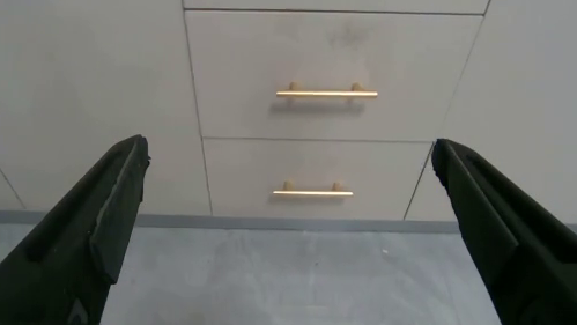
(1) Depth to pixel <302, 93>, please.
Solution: Estimated at 59.5cm.
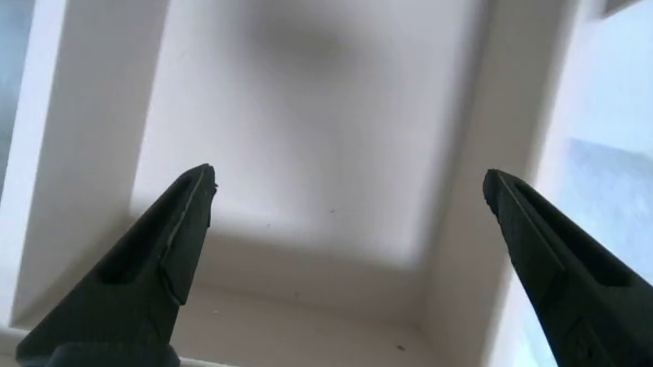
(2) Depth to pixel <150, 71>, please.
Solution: Estimated at 34.1cm.
